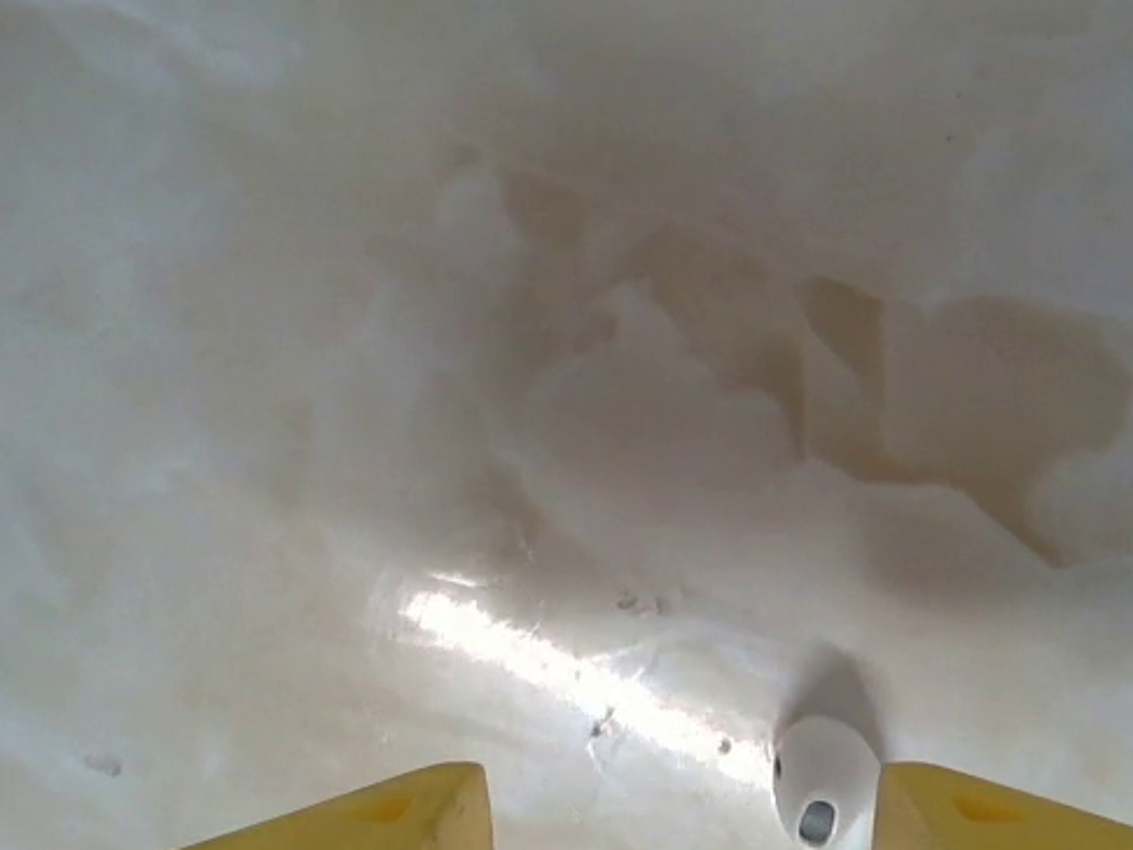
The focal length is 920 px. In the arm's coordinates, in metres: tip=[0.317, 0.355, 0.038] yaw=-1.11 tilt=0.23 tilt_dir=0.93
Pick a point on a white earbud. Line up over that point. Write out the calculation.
White earbud: pixel (825, 760)
Spot straight below the gripper: (704, 679)
Offset right in the image ≈ 0.015 m
Offset up in the image ≈ -0.010 m
Image right, in the arm's axes = (cos(yaw), sin(yaw)) = (cos(-1.11), sin(-1.11)) = (0.445, -0.896)
Image up, in the arm's axes = (-sin(yaw), cos(yaw)) = (0.896, 0.445)
Move = offset right × image right + offset up × image up = 0.015 × (0.445, -0.896) + (-0.010) × (0.896, 0.445) = (-0.002, -0.018) m
New position = tip + move = (0.317, 0.355) + (-0.002, -0.018) = (0.315, 0.337) m
Length of the move = √((-0.002)² + (-0.018)²) = 0.018 m
Lined up to begin with (within 0.02 m)? 0.018 < 0.02, so yes
